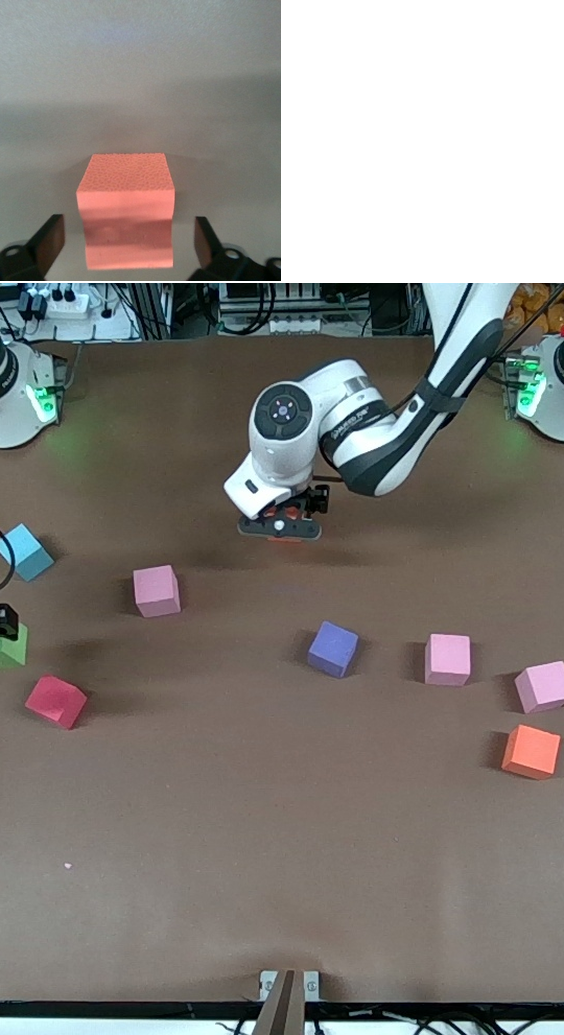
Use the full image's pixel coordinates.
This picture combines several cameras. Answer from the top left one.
Would you mind estimating how wide the orange block seen at (126, 208) is? Roughly is fine. Use a full sentence.
=> Width-wise, the orange block seen at (126, 208) comes in at 57 mm.
So how long's the orange block seen at (126, 208)? Roughly is fine. Use a full sentence.
=> Lengthwise, the orange block seen at (126, 208) comes in at around 81 mm.
